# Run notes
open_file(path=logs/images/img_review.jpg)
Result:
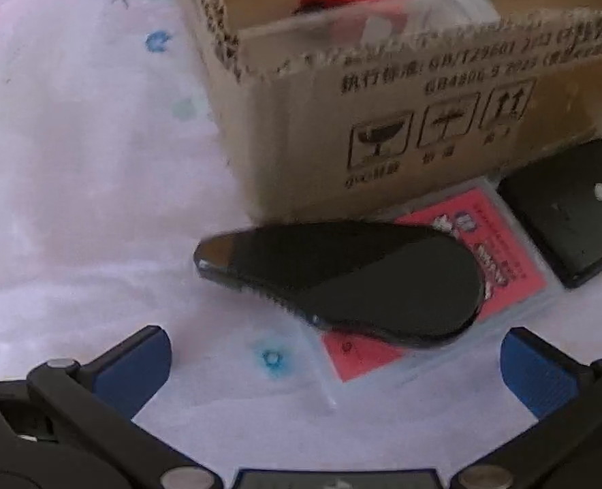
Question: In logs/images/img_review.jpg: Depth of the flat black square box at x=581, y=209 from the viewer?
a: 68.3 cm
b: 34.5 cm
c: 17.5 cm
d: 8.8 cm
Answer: c

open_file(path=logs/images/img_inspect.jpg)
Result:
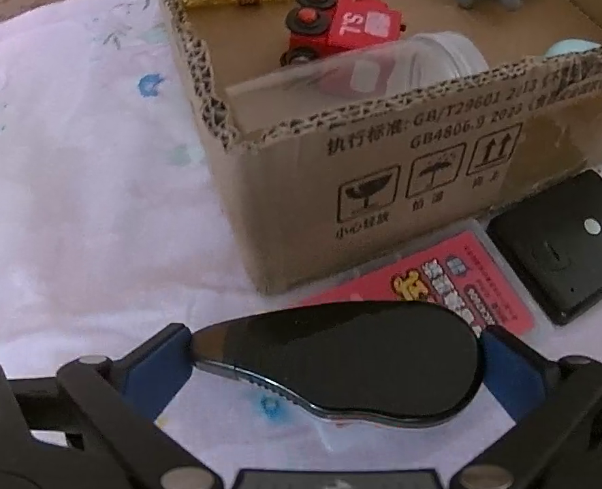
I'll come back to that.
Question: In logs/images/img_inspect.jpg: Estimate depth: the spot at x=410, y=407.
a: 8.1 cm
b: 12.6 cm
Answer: b

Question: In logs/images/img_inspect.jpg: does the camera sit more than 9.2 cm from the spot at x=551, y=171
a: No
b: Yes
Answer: b

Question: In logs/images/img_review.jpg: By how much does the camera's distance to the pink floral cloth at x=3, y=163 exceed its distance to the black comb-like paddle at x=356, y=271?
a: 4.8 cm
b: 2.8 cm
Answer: a

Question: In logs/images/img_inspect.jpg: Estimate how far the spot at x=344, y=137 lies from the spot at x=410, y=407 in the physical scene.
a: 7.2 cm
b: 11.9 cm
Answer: a

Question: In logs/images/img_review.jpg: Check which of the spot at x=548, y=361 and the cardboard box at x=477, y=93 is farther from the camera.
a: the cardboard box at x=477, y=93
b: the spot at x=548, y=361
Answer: a

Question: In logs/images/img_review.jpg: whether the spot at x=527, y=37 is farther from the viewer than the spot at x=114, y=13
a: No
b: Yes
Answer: a

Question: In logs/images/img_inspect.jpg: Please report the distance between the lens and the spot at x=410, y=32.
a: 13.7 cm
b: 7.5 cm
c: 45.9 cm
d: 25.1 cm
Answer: d

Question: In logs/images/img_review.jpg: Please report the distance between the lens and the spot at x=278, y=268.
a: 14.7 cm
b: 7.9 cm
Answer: a

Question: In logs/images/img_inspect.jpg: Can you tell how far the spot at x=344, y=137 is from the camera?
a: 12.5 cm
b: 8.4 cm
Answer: a

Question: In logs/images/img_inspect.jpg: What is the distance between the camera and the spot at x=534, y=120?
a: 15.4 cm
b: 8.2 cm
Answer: a

